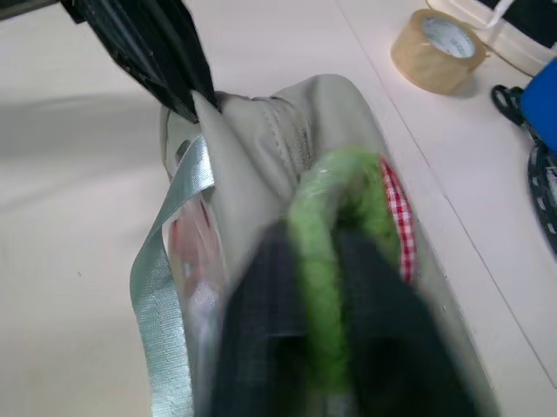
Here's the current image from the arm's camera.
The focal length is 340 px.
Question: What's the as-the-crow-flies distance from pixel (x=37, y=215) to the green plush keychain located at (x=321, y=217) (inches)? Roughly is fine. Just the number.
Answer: 10

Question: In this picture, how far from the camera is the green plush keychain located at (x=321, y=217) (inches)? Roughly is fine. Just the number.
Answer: 3

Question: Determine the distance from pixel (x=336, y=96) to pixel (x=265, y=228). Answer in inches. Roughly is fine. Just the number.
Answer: 4

